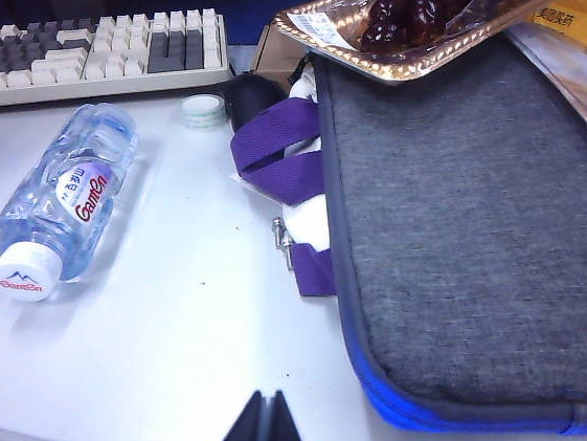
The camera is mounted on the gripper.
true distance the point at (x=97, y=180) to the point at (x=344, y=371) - 0.207 metres.
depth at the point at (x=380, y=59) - 0.316 metres.
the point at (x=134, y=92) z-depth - 0.539 metres.
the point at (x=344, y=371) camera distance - 0.251 metres.
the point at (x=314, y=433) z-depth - 0.227 metres.
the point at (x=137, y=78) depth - 0.497 metres.
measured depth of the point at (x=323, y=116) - 0.328 metres.
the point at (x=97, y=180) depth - 0.330 metres.
